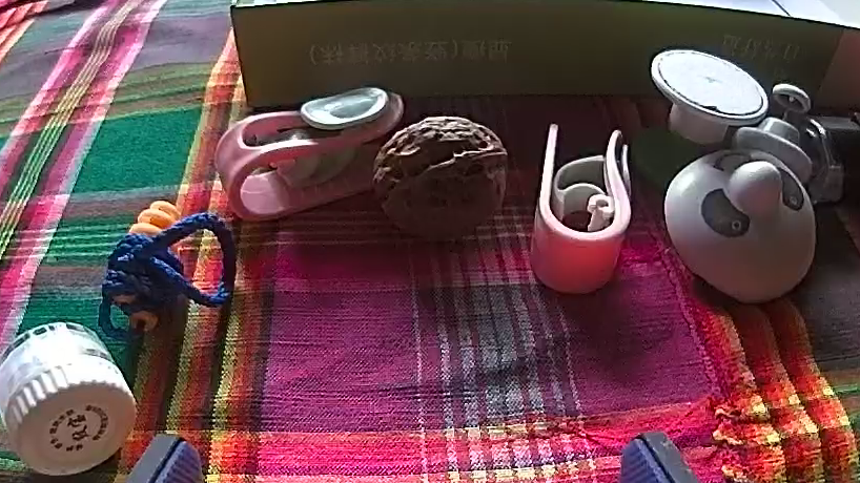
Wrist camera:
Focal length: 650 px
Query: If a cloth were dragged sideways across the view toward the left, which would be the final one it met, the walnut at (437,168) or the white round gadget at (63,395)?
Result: the white round gadget
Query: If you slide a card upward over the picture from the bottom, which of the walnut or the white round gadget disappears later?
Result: the walnut
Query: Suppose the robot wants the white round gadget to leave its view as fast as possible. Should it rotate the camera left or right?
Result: right
